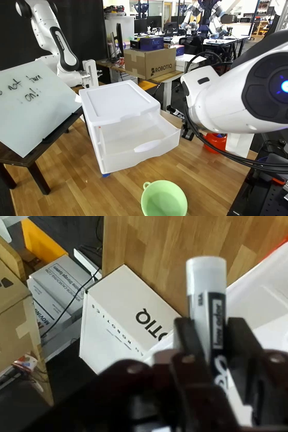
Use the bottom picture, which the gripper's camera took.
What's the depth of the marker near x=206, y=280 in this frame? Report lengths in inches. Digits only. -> 6.4
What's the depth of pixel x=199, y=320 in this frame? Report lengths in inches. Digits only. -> 6.4
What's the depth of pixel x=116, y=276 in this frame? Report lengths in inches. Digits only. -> 31.3
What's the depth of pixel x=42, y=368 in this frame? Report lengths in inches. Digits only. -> 64.9
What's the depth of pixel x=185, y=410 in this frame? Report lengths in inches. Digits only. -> 3.8
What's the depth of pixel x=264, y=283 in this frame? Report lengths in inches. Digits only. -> 15.3
